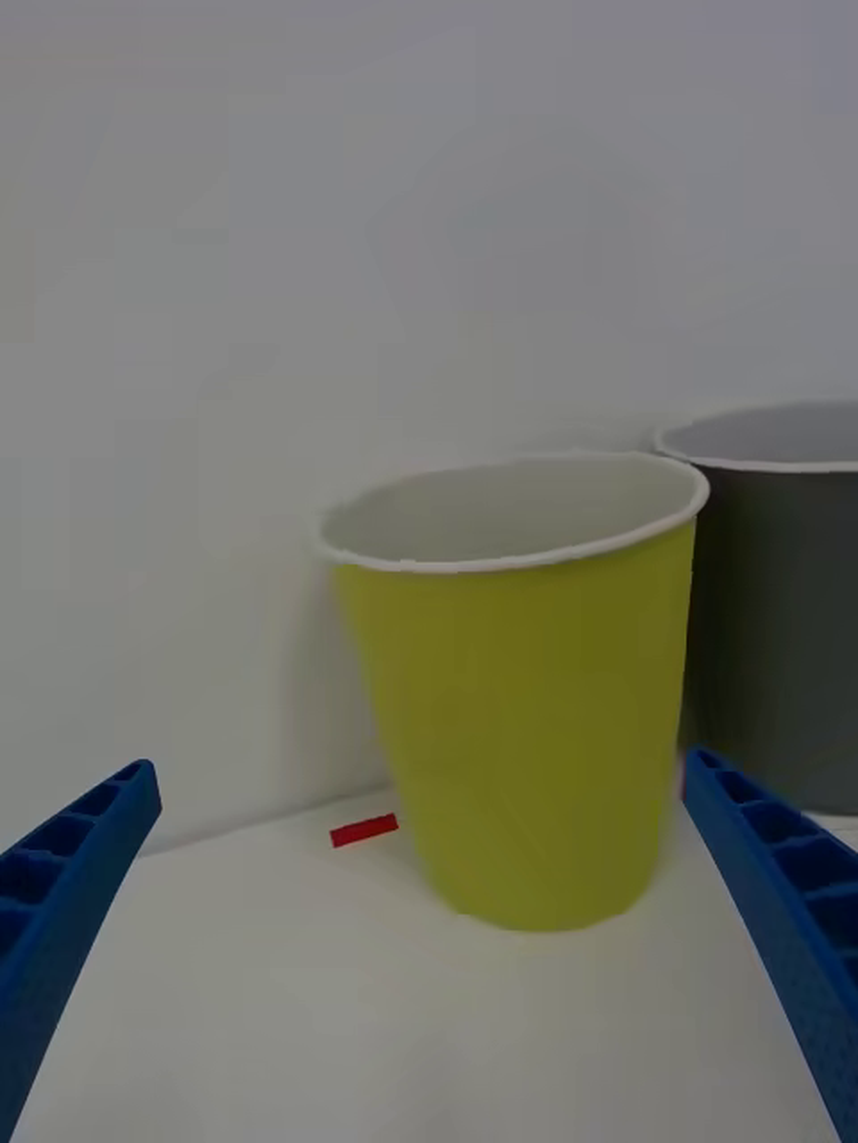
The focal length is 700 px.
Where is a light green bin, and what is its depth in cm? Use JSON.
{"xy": [522, 708], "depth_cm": 32.3}
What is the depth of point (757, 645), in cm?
41.0
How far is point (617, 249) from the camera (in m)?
0.456
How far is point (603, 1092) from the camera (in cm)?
30.5
